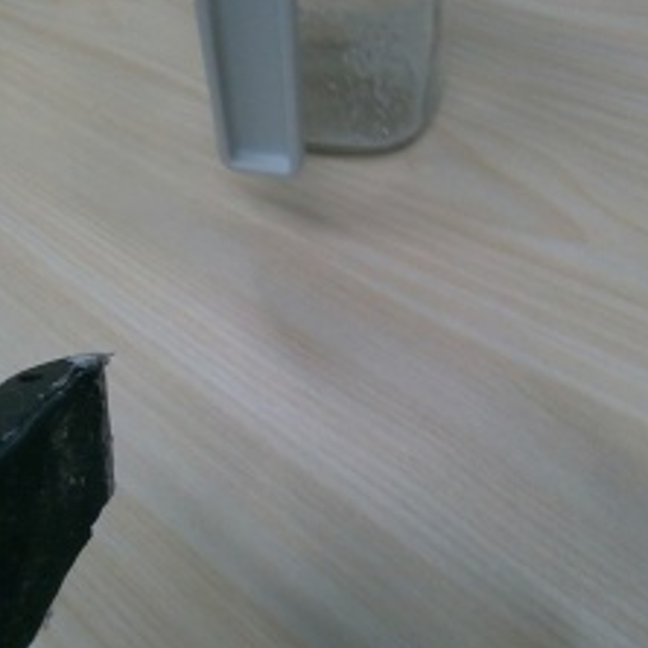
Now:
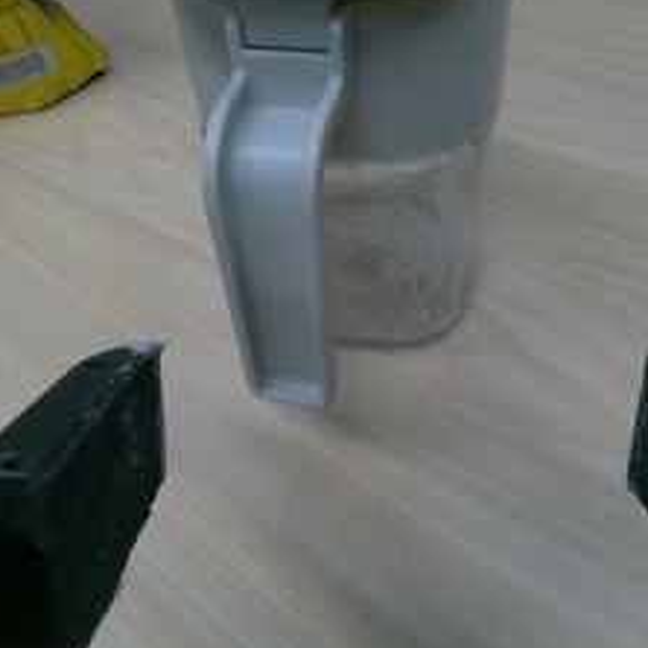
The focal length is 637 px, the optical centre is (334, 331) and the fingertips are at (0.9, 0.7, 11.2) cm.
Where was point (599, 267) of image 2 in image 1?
[554, 98]
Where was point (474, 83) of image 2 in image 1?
out of view
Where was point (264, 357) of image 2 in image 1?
[236, 130]
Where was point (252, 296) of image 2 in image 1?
[228, 66]
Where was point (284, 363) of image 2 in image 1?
[255, 137]
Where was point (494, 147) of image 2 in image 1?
out of view
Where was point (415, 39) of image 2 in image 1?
out of view
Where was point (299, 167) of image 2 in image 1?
out of view
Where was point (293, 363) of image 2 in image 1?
[263, 137]
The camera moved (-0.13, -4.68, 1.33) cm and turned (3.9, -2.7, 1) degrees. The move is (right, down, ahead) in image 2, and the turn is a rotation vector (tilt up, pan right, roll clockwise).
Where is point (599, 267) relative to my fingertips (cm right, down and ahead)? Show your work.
In image 1: (554, 98)
Lens distortion: small
Corrected for the turn = (554, 98) rotated by (-3.9, 2.7, -1) degrees = (579, 138)
Parallax in y = 138 - 267 = -129 px
Pixels from centre = 138 - 331 = -193 px
Depth = (focal length · move down - pixels from centre · move ahead) / parallax = (637 · (-4.68) - (-193) · 1.33) / (-129) = (-2981.16 - (-256.69)) / (-129) = -2724.47 / (-129) = 21.1 cm
Right of the camera = (x - centre x) · depth / focal length = (599 - 334) · 21.1 / 637 = 8.8 cm
Down from the camera = (y - centre y) · depth / focal length = (267 - 331) · 21.1 / 637 = -2.1 cm
From the fingertips = (right, down, depth) - fingertips = (8.8, -2.1, 21.1) - (0.9, 0.7, 11.2) = (7.9, -2.8, 9.9) cm
Would closing now pinch that exact spot? no
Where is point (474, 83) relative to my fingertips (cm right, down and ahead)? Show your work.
In image 1: out of view, so can't triangulate
Estimated depth ≈ 13.4 cm
Right of the camera = (x - centre x) · depth / focal length = (474 - 334) · 13.4 / 637 = 2.9 cm
Down from the camera = (y - centre y) · depth / focal length = (83 - 331) · 13.4 / 637 = -5.2 cm
From the fingertips = (right, down, depth) - fingertips = (2.9, -5.2, 13.4) - (0.9, 0.7, 11.2) = (2.0, -5.9, 2.2) cm
Would closing now pinch that exact spot? no
